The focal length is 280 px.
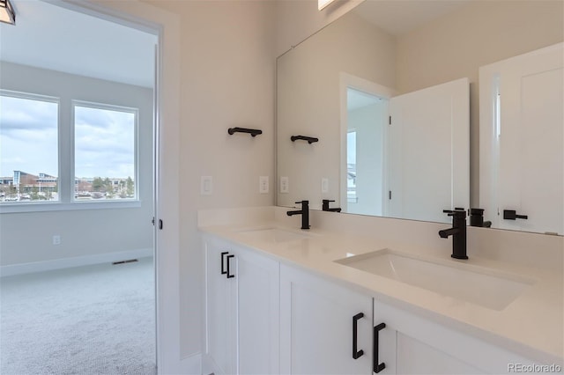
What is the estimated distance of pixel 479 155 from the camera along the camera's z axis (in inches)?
41.5

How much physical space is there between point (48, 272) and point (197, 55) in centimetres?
377

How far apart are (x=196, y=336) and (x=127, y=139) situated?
11.9 feet

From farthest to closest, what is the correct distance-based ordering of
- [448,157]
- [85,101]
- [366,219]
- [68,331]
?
[85,101], [68,331], [366,219], [448,157]

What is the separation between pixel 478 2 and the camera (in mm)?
1064

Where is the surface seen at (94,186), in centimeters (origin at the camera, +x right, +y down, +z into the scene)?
(-276, -2, 406)

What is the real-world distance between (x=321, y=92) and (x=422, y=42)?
0.68 metres

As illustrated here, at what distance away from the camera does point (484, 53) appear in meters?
1.05

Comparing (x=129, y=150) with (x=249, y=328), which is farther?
(x=129, y=150)

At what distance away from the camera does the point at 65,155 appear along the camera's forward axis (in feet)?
12.4

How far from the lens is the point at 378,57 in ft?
4.67

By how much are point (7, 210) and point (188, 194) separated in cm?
345

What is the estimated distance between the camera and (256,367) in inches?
45.4

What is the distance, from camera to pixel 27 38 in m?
2.82

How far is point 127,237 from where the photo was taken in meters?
4.26

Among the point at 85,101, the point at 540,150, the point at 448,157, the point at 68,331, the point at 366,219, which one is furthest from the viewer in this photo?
the point at 85,101

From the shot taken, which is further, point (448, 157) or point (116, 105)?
point (116, 105)

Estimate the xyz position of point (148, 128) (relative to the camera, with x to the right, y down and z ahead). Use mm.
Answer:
(-2137, -952, 4414)

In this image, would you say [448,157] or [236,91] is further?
[236,91]

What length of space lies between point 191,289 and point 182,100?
3.69ft

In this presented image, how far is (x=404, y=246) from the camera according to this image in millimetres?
1184

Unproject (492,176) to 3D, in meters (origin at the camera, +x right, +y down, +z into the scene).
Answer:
(0.78, -0.04, 1.02)

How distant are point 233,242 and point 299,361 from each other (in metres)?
0.57
